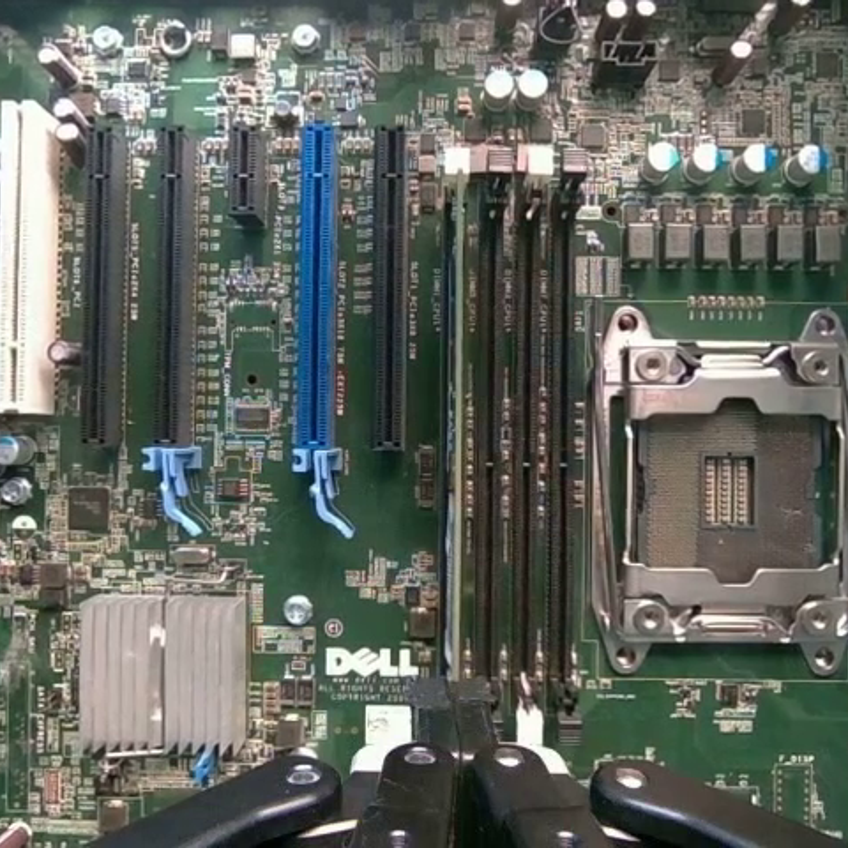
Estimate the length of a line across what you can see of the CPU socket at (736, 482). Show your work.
True span ≈ 8.3 cm
Edges: (735, 344), (738, 642)
Apparent span = √((738 - 735)² + (642 - 344)²) = 298 px
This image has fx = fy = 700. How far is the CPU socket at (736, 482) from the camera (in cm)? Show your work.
Depth = focal length × true span / apparent span = 700 × 8.3 / 298 = 19.5 cm
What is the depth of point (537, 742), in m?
0.18
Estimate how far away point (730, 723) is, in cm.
19.7
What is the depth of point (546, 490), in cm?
19.7
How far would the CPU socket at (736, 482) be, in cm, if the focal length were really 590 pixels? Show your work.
Depth = focal length × true span / apparent span = 590 × 8.3 / 298 = 16.4 cm
